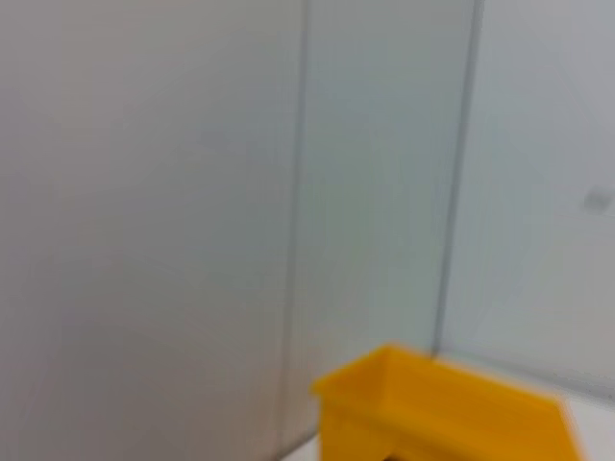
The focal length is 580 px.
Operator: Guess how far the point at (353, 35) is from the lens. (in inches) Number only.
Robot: 24.3
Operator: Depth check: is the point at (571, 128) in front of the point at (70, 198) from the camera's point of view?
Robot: Nope
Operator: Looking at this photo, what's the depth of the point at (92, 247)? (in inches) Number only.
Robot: 16.2
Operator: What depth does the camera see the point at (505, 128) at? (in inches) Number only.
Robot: 33.0
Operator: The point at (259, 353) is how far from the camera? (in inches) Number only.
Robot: 23.0
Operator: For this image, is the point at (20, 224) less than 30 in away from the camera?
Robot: Yep
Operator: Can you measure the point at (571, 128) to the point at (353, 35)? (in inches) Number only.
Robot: 14.3
